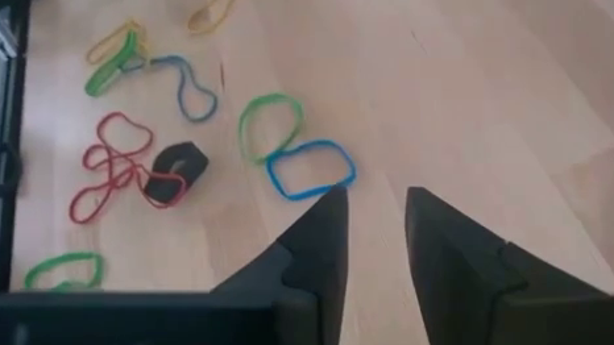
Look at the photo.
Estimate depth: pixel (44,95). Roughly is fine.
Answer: About 0.47 m
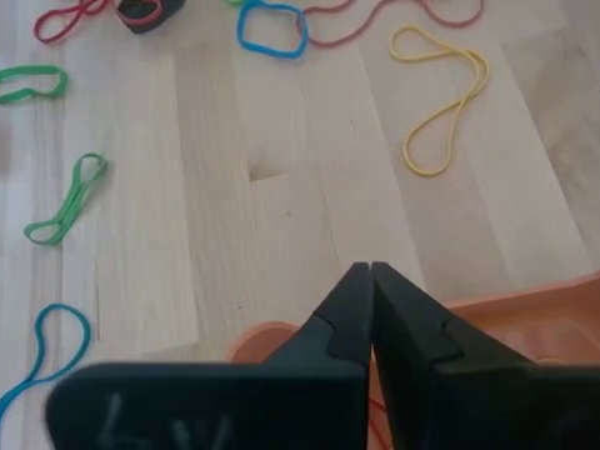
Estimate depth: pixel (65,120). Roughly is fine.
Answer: About 0.33 m
